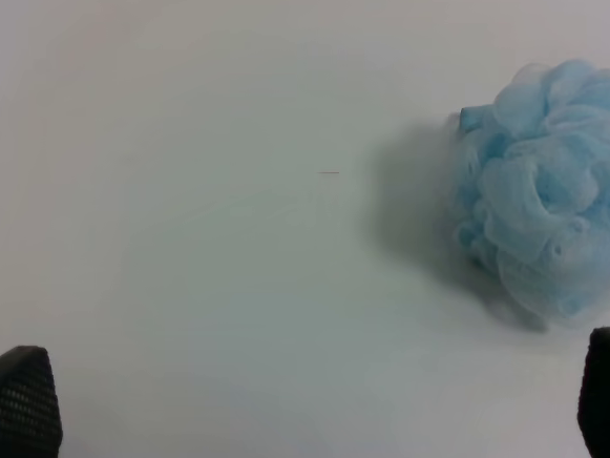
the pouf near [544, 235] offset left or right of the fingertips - Right: 12 cm.
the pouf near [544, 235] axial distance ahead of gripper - 20 cm.
